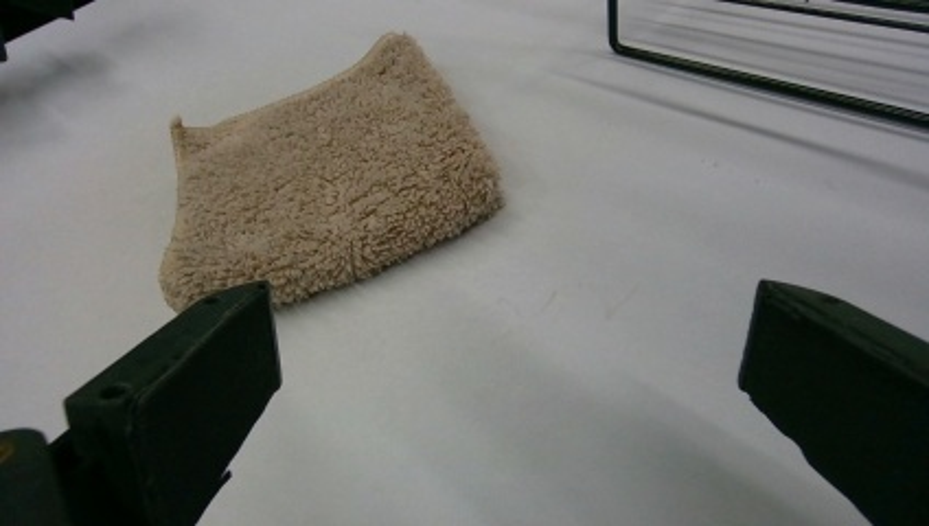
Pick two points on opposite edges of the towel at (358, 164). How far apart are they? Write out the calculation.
Physical span ≈ 13.2 cm
Edge pixels: (172, 239), (469, 120)
Span in the image = sqrt((469 - 172)^2 + (239 - 120)^2) = 320 px
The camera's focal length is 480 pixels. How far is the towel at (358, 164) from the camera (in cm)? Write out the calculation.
Depth = focal length * physical span / span in the image = 480 * 13.2 / 320 = 19.8 cm
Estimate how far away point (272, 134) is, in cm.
22.4
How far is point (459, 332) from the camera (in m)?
0.15
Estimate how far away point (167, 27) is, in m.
0.41
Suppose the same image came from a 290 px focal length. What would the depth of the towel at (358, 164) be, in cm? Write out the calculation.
Depth = focal length * physical span / span in the image = 290 * 13.2 / 320 = 12.0 cm
